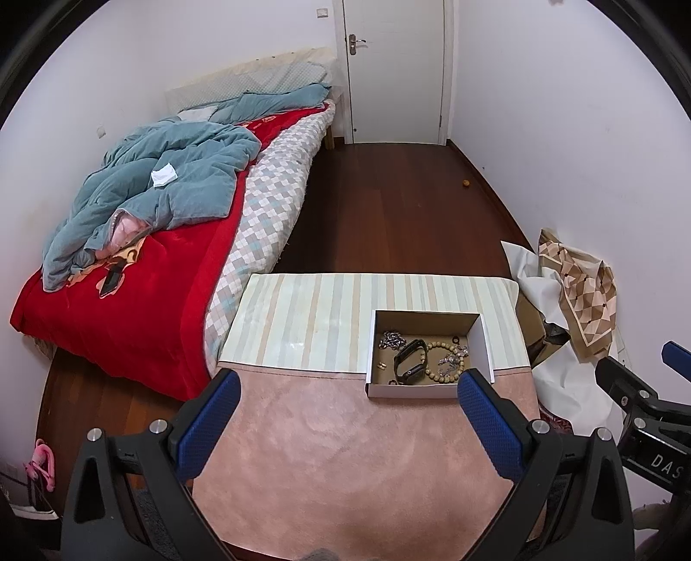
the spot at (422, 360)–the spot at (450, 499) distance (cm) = 23.5
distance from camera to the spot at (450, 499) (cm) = 27.5
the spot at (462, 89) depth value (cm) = 147.0
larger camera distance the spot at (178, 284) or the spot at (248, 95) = spot at (248, 95)
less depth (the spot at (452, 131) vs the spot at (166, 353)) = spot at (166, 353)
